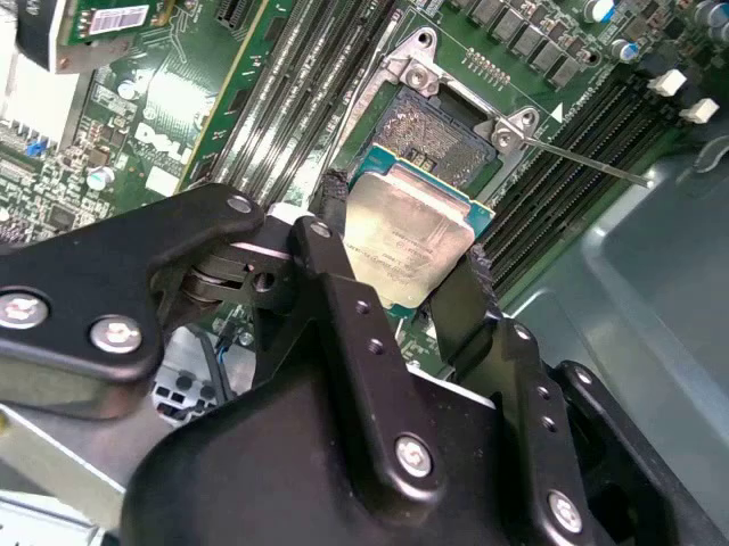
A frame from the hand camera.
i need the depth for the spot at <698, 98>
175 millimeters
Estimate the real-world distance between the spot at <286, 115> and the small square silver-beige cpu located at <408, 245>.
86 millimeters
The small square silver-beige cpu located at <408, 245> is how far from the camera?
147 millimeters
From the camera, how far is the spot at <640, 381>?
164 millimeters
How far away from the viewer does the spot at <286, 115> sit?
191 millimeters
